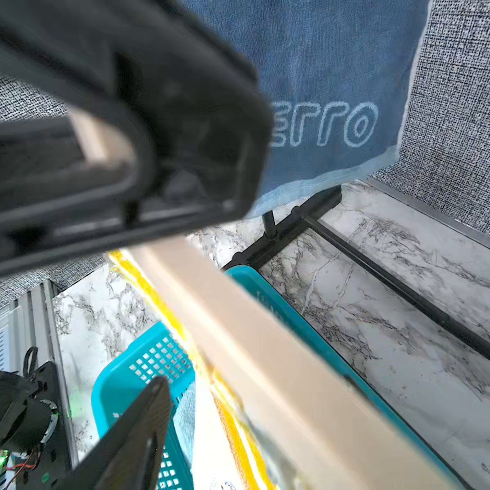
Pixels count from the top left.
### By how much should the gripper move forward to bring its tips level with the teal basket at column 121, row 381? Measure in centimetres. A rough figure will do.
19

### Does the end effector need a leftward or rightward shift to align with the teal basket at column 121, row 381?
left

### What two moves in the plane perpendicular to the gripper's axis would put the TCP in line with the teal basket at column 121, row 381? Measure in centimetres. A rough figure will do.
18 left, 24 down

